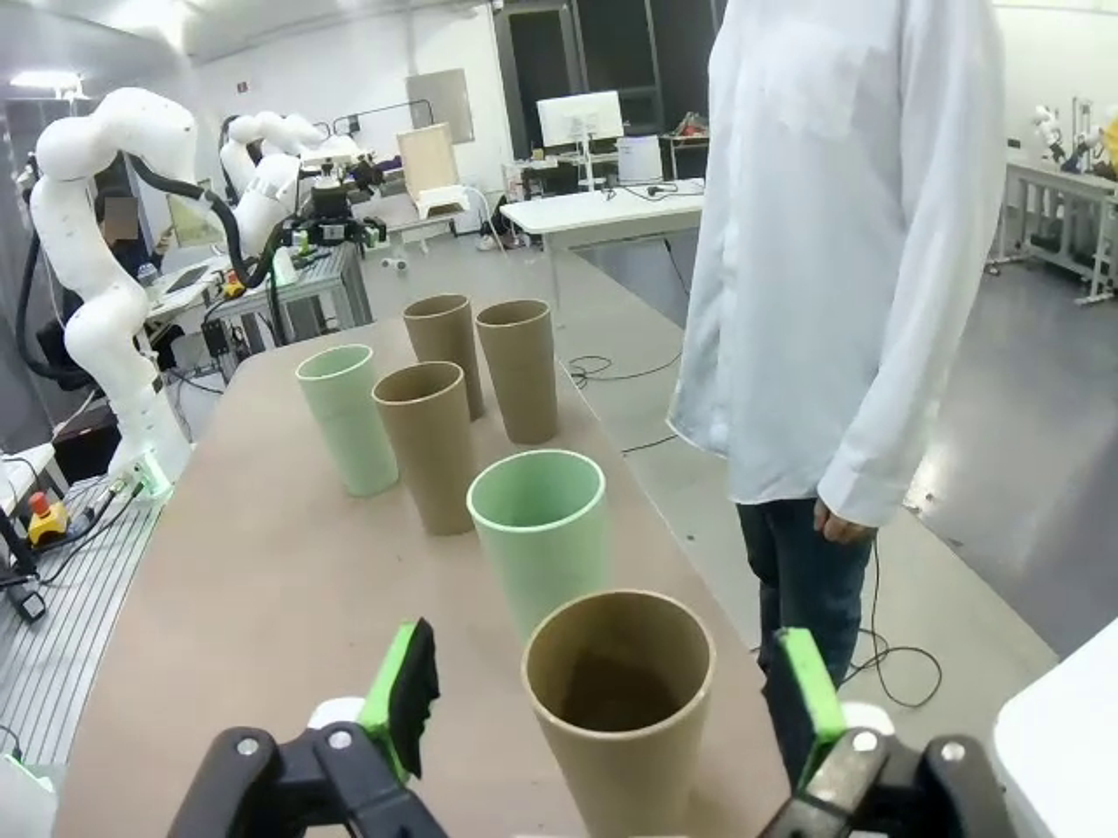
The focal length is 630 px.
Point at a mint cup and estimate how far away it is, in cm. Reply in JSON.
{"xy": [537, 505], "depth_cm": 44.3}
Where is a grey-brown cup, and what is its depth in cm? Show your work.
Location: (448, 463)
Endpoints: (415, 366), (439, 534)
Apparent size = √((439 - 415)² + (534 - 366)²) = 170 px
Real size ≈ 17.0 cm
Distance = focal length × real size / apparent size = 630 × 17.0 / 170 = 63.0 cm
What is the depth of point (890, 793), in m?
0.08
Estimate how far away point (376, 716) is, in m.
0.09
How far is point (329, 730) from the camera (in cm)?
8.8
